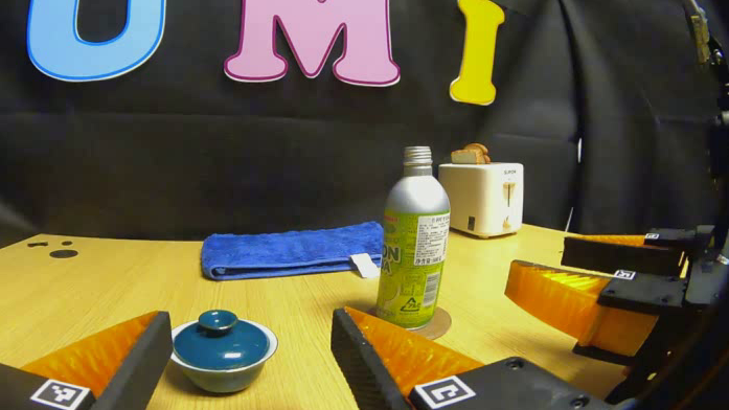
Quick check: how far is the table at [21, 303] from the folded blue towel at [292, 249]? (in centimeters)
41.9 centimetres.
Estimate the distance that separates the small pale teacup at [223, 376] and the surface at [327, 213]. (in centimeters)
54.7 centimetres.
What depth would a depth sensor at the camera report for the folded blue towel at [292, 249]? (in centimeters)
54.3 centimetres.
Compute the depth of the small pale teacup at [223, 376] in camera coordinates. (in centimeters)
17.5 centimetres.
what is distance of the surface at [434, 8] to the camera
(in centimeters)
63.8 centimetres.
